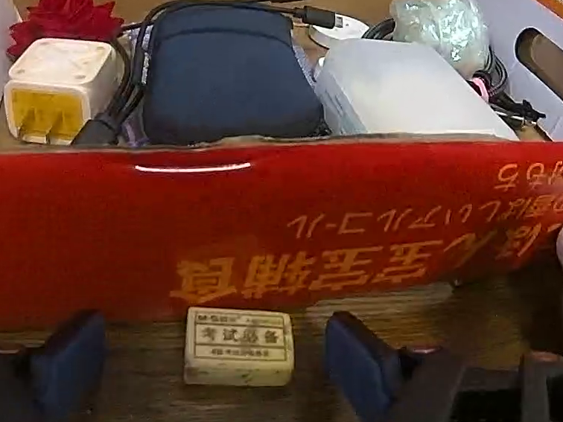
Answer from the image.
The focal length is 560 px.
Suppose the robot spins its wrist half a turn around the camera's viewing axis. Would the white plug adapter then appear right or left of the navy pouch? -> Right.
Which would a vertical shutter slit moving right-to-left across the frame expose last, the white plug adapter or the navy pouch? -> The white plug adapter.
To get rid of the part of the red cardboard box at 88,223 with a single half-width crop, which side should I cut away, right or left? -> Left.
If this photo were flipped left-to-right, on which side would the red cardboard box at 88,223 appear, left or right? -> Right.
